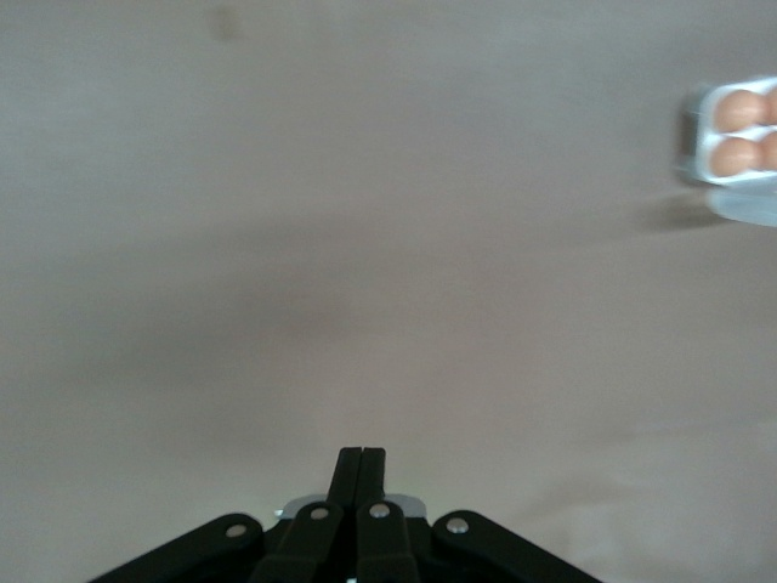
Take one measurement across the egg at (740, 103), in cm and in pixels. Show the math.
Actual size ≈ 3.7 cm
Edge pixels: (740, 90), (740, 129)
Size in pixels = 129 − 90 = 39 px
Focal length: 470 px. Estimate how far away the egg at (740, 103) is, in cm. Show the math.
Depth = focal length × actual size ÷ size in pixels = 470 × 3.7 ÷ 39 = 44.6 cm
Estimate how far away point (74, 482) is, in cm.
68.2
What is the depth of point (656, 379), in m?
0.619
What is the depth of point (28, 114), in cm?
50.6
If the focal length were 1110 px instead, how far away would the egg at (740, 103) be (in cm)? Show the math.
Depth = focal length × actual size ÷ size in pixels = 1110 × 3.7 ÷ 39 = 105.3 cm
